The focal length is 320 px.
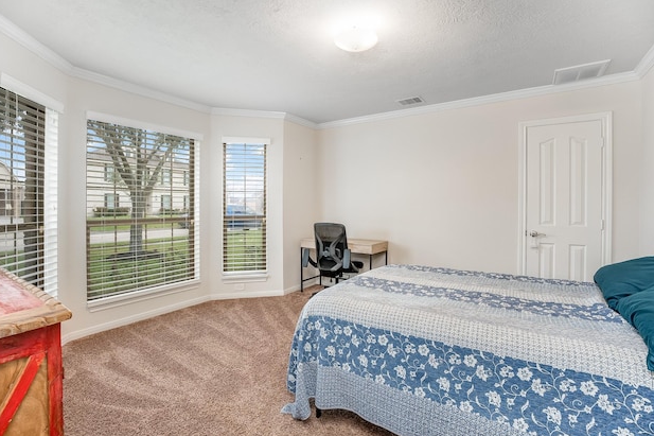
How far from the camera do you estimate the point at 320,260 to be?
4.03m

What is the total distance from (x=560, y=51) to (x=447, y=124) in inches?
56.0

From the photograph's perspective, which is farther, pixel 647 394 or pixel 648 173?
pixel 648 173

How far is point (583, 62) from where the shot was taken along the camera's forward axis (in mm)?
2775

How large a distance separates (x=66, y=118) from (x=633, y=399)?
4.21 metres

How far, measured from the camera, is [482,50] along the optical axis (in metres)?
2.58

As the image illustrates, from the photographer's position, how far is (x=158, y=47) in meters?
2.52

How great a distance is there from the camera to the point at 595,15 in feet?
6.89

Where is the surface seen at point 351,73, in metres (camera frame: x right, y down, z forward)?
(0.23, -1.38, 3.04)

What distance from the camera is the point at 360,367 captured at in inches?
68.2

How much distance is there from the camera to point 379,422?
5.51 ft

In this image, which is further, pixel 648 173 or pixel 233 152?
pixel 233 152

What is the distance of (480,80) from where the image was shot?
3.19 meters

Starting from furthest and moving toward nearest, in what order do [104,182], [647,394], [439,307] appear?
1. [104,182]
2. [439,307]
3. [647,394]

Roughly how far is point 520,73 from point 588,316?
240 centimetres

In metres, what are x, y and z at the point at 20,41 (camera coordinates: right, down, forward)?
(-2.27, -1.31, 2.34)

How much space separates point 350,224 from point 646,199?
3.13 metres

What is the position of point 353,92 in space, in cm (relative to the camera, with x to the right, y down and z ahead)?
(30, -141, 357)

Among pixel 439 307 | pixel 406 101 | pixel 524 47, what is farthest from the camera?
pixel 406 101

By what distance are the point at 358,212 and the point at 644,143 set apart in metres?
3.05

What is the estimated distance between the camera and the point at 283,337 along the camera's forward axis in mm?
3013

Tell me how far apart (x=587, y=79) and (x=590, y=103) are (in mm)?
241

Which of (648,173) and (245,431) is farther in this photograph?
(648,173)
